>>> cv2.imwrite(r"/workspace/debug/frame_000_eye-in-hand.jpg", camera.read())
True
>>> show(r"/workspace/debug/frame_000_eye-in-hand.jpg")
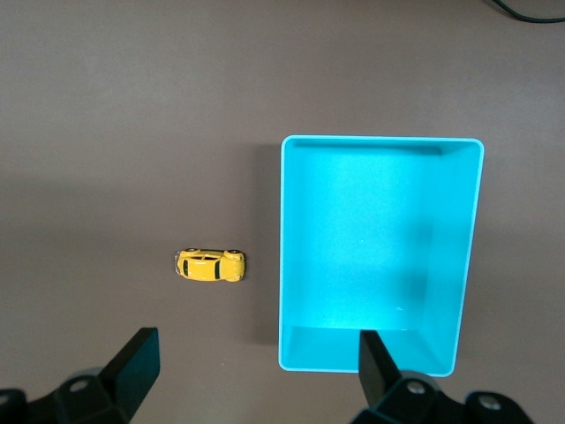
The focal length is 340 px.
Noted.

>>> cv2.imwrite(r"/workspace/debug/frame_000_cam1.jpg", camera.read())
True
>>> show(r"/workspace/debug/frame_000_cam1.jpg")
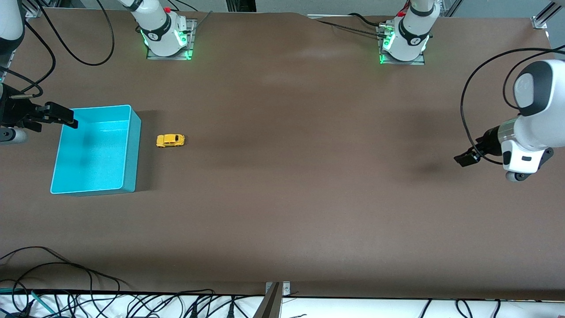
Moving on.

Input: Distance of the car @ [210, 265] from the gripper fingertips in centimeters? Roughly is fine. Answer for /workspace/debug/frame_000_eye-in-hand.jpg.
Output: ~37 centimeters
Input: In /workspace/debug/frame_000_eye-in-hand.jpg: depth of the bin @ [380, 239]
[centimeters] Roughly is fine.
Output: ~53 centimeters
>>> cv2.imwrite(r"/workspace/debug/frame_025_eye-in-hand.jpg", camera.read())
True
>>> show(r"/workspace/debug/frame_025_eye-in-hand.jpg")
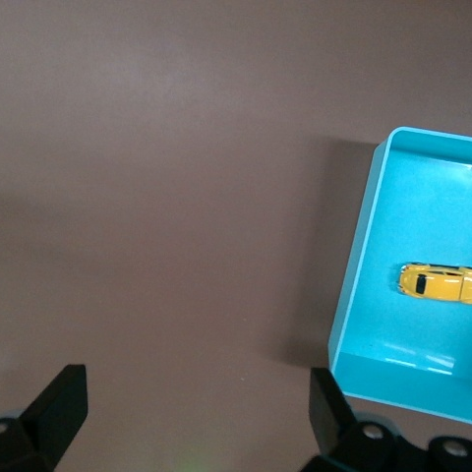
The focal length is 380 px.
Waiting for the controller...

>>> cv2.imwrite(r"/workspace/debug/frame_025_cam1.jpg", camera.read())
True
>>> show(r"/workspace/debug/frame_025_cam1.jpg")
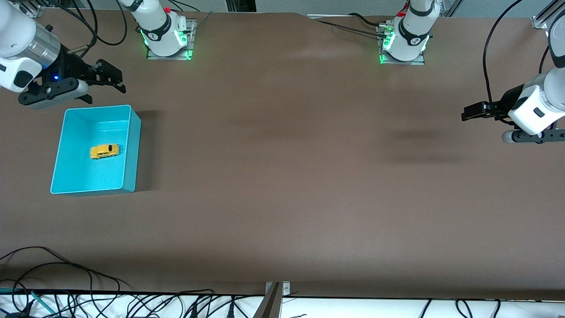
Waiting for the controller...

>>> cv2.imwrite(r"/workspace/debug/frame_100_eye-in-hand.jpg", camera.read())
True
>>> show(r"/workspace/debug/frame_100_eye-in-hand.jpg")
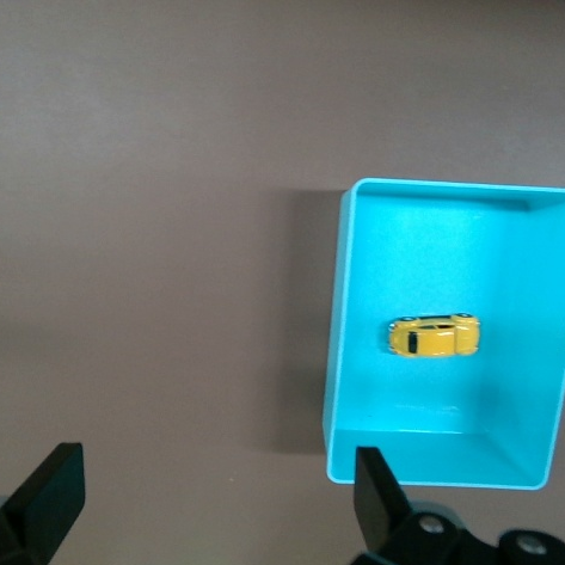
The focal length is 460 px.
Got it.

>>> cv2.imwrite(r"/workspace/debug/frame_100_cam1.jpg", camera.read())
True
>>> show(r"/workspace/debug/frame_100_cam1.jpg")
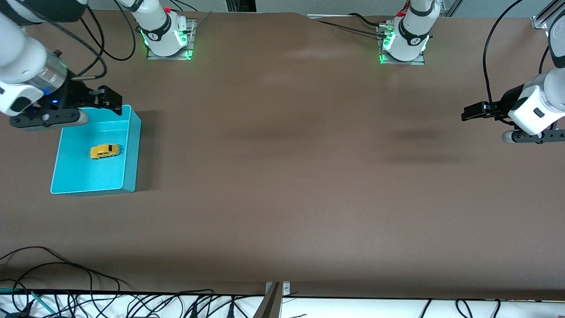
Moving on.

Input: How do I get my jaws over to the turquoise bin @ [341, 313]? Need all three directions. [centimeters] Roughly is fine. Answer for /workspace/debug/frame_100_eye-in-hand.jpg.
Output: right by 10 centimeters, up by 0 centimeters and forward by 30 centimeters
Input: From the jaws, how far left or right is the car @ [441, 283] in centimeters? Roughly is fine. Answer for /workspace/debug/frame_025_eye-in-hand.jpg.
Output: right by 29 centimeters
